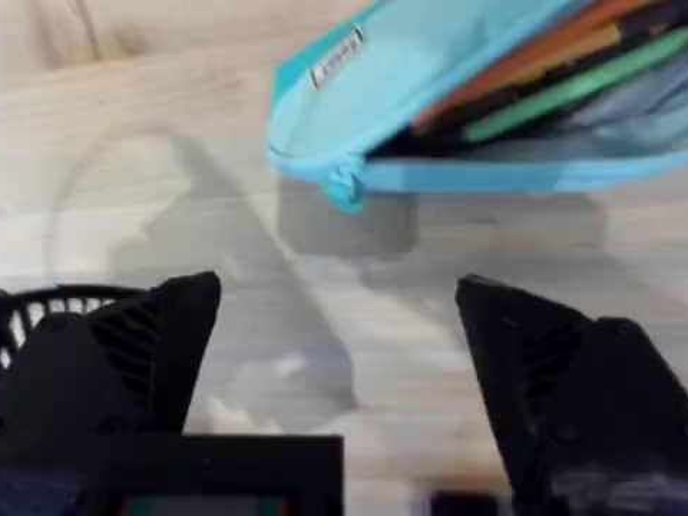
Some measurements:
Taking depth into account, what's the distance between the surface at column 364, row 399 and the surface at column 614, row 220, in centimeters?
The distance is about 19.7 centimeters.
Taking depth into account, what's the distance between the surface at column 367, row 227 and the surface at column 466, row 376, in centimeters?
The distance is about 12.0 centimeters.
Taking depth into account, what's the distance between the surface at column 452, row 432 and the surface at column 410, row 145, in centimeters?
The distance is about 20.9 centimeters.
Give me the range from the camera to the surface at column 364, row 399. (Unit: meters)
It's about 0.370 meters away.
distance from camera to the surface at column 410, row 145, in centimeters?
It's about 26.2 centimeters away.
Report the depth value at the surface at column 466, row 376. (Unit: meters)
0.350 meters from the camera.
